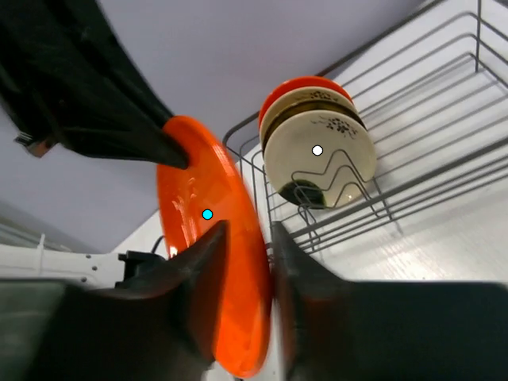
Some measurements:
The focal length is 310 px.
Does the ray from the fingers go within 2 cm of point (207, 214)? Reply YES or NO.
NO

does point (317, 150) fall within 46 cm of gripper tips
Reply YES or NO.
YES

